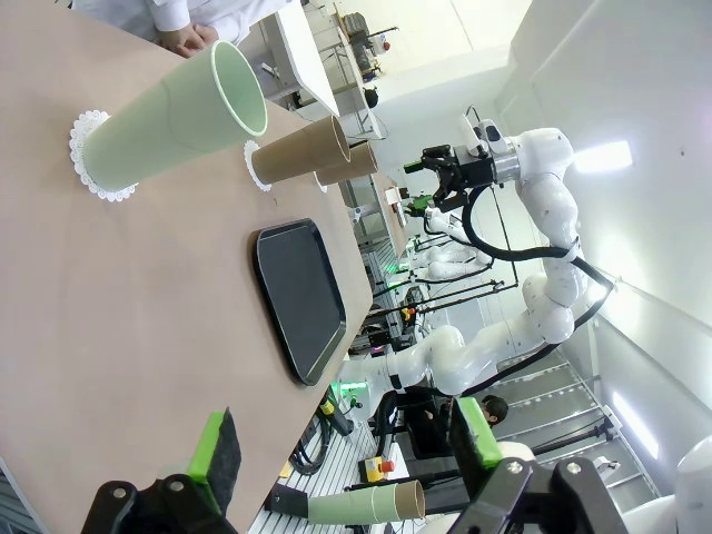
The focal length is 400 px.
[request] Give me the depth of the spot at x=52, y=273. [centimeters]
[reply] about 24 centimeters
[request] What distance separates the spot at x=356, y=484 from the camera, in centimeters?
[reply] about 116 centimeters
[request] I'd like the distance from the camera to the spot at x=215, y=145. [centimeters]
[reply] about 29 centimeters
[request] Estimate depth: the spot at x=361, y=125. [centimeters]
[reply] about 446 centimeters
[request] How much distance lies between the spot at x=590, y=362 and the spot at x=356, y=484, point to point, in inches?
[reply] about 160 inches
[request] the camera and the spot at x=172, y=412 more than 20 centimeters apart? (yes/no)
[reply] yes
